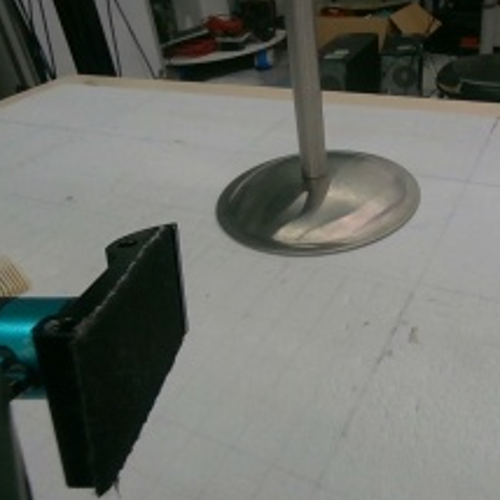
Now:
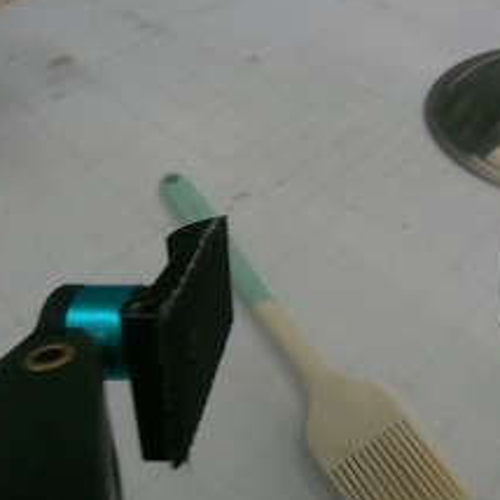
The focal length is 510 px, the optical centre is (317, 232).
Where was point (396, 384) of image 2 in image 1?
[208, 404]
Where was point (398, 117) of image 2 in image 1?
[196, 221]
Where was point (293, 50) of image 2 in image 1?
[104, 185]
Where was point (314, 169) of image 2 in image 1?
hidden
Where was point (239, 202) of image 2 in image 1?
hidden
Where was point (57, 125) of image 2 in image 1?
out of view
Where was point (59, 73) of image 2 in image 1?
out of view
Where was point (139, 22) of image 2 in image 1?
out of view
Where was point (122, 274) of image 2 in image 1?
out of view
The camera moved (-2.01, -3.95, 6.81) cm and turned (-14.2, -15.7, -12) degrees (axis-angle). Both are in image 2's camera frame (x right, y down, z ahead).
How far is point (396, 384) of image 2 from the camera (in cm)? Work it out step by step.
In image 1: (208, 404)
Lens distortion: small
Corrected for the turn = (208, 404) rotated by (14.2, 15.7, 12) degrees = (333, 259)
Disparity in y = 259 − 384 = -125 px
Pixels from centre = 259 − 232 = 27 px
Depth = (focal length × move down − pixels from centre × move ahead) ÷ disparity = (510 × (-3.95) − 27 × 6.81) ÷ (-125) = (-2014.5 − 183.87) ÷ (-125) = -2198.37 ÷ (-125) = 17.6 cm
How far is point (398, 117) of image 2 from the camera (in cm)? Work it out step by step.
In image 1: (196, 221)
Lens distortion: small
Corrected for the turn = (196, 221) rotated by (14.2, 15.7, 12) degrees = (354, 82)
Disparity in x = 354 − 398 = -44 px
Pixels from centre = 354 − 317 = 37 px
Depth = (focal length × move right − pixels from centre × move ahead) ÷ disparity = (510 × (-2.01) − 37 × 6.81) ÷ (-44) = (-1025.1 − 251.97) ÷ (-44) = -1277.07 ÷ (-44) = 29.0 cm
